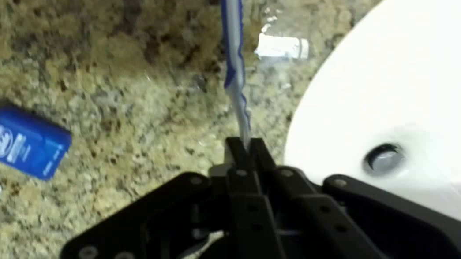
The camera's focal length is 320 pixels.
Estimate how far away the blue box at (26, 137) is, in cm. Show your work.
Real size ~ 3.9 cm
Endpoints: (13, 168), (37, 116)
Size in pixels = sqrt((37 - 13)**2 + (168 - 116)**2) = 57 px
Distance from the camera = focal length * real size / size in pixels = 320 * 3.9 / 57 = 21.9 cm
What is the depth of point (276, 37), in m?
0.204
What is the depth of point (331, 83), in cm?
22.5
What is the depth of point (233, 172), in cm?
12.8
